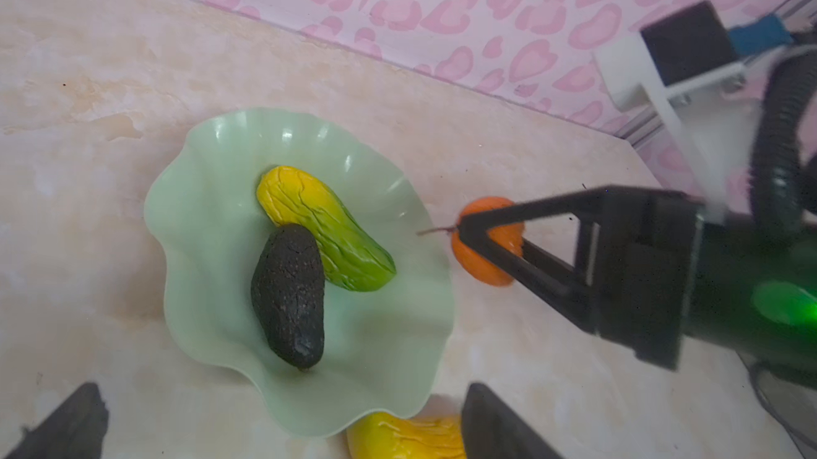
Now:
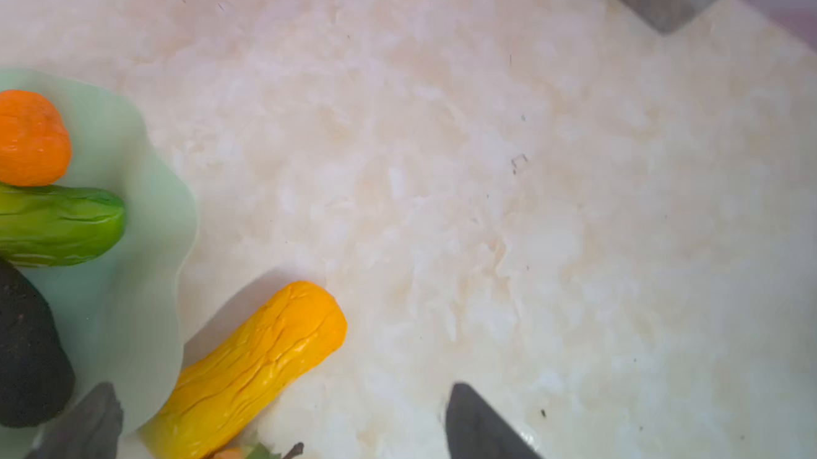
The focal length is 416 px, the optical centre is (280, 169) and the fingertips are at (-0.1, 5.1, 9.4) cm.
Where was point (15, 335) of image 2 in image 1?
[319, 296]
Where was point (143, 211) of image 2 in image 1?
[403, 290]
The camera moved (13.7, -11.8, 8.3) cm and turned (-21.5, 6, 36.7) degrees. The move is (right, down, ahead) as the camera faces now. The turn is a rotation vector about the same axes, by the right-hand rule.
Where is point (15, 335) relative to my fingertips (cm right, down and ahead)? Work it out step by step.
Same point in image 1: (319, 296)
Lens distortion: small
With the camera's turn undone = (319, 296) rotated by (21.5, -6, -36.7) degrees = (295, 113)
Disparity in x = 295 - 15 = 280 px
Pixels from centre = 295 - 280 = 15 px
Depth = (focal length * move right - pixels from centre * move ahead) / disparity = (416 * 13.7 - 15 * 8.3) / 280 = (5699.2 - 124.5) / 280 = 5574.7 / 280 = 19.9 cm
Right of the camera ~ -12.7 cm
Down from the camera ~ 7.4 cm
From the fingertips = (right, down, depth) - fingertips = (-12.7, 7.4, 19.9) - (-0.1, 5.1, 9.4) = (-12.6, 2.3, 10.5) cm
Between the fingers? no
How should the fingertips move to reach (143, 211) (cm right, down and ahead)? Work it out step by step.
Same point in image 1: (403, 290)
Lens distortion: small
With the camera's turn undone = (403, 290) rotated by (21.5, -6, -36.7) degrees = (357, 59)
Disparity in x = 357 - 143 = 214 px
Pixels from centre = 357 - 280 = 77 px
Depth = (focal length * move right - pixels from centre * move ahead) / disparity = (416 * 13.7 - 77 * 8.3) / 214 = (5699.2 - 639.1) / 214 = 5060.1 / 214 = 23.6 cm
Right of the camera ~ -7.7 cm
Down from the camera ~ 2.2 cm
From the fingertips = (right, down, depth) - fingertips = (-7.7, 2.2, 23.6) - (-0.1, 5.1, 9.4) = (-7.6, -2.9, 14.2) cm
Between the fingers? no
